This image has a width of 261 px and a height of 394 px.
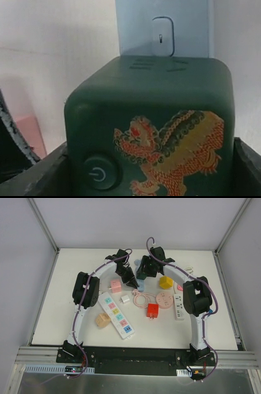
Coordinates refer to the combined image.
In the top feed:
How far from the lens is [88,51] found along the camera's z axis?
0.236 meters

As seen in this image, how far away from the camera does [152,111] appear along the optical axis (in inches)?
4.26

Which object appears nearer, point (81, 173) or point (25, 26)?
point (81, 173)

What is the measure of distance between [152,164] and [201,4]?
0.083m

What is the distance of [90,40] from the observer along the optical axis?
0.765 ft

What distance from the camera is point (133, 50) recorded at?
0.178m

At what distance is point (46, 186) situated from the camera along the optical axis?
10.3 cm

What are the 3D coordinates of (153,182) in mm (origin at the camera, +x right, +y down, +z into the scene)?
(7, 27, 115)

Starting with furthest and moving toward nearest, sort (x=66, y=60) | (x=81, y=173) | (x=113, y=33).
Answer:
1. (x=66, y=60)
2. (x=113, y=33)
3. (x=81, y=173)

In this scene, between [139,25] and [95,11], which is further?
[95,11]

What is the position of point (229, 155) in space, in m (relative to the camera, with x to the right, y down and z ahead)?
(0.030, 0.017, 0.109)

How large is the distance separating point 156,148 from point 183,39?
0.073 metres

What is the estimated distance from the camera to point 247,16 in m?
0.180

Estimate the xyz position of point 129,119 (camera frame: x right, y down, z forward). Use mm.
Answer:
(0, 6, 111)

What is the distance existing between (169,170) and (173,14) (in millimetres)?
82

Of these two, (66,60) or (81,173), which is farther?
(66,60)

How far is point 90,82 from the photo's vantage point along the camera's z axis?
119mm

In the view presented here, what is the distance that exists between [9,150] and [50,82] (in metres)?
0.108

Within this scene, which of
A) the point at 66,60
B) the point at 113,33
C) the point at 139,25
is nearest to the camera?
the point at 139,25

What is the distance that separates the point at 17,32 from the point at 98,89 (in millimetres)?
172

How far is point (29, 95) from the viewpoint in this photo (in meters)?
0.275

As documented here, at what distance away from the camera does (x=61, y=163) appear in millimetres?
119

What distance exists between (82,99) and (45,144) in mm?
175
